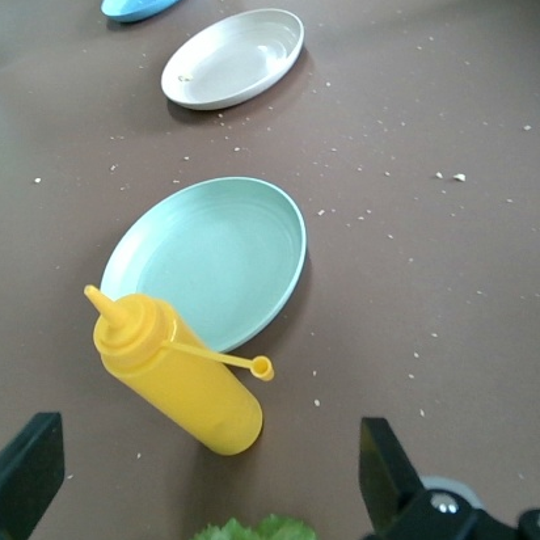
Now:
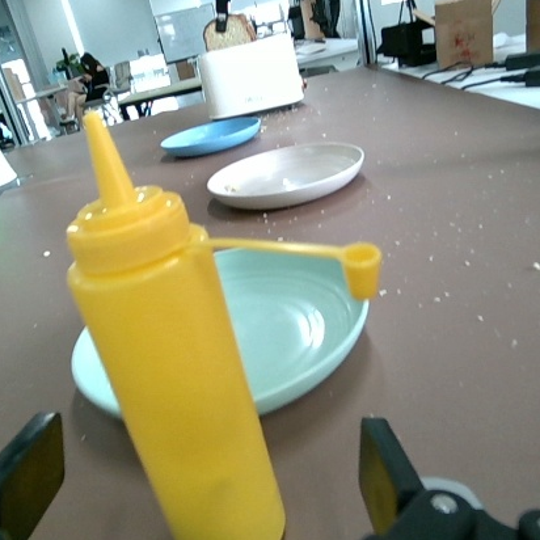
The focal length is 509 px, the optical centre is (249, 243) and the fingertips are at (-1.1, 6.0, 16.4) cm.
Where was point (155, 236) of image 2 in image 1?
[152, 345]
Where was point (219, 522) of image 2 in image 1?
[223, 436]
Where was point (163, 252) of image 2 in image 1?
[158, 351]
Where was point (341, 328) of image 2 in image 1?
[290, 257]
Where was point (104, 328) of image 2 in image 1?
[137, 389]
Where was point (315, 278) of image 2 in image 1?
[267, 205]
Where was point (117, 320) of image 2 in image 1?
[143, 386]
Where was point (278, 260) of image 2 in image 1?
[237, 189]
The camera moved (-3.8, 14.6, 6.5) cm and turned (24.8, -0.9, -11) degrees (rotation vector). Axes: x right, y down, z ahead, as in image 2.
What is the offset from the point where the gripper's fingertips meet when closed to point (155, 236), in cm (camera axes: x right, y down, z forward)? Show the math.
In image 1: (152, 345)
Lens distortion: small
Without the rotation = (152, 345) rotated by (-24.8, 0.9, 11) degrees = (96, 585)
Shift in y = 585 - 236 = 349 px
Pixels from centre = 585 - 243 = 342 px
Depth = (focal length * move down - pixels from centre * move ahead) / shift = (509 * 14.6 - 342 * 6.5) / 349 = (7431.4 - 2223) / 349 = 5208.4 / 349 = 14.9 cm
Right of the camera = (x - centre x) * depth / focal length = (155 - 249) * 14.9 / 509 = -2.8 cm
Down from the camera = (y - centre y) * depth / focal length = (236 - 243) * 14.9 / 509 = -0.2 cm
Offset = (right, down, depth) - fingertips = (-2.8, -0.2, 14.9) - (-1.1, 6.0, 16.4) = (-1.7, -6.2, -1.5) cm
Between the fingers? no
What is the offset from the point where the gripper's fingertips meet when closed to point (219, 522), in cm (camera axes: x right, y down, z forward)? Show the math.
In image 1: (223, 436)
Lens distortion: small
Without the rotation = (223, 436) rotated by (-24.8, 0.9, 11) degrees = (150, 747)
Shift in y = 747 - 522 = 225 px
Pixels from centre = 747 - 243 = 504 px
Depth = (focal length * move down - pixels from centre * move ahead) / shift = (509 * 14.6 - 504 * 6.5) / 225 = (7431.4 - 3276) / 225 = 4155.4 / 225 = 18.5 cm
Right of the camera = (x - centre x) * depth / focal length = (219 - 249) * 18.5 / 509 = -1.1 cm
Down from the camera = (y - centre y) * depth / focal length = (522 - 243) * 18.5 / 509 = 10.1 cm
Offset = (right, down, depth) - fingertips = (-1.1, 10.1, 18.5) - (-1.1, 6.0, 16.4) = (0.0, 4.1, 2.1) cm
Between the fingers? no
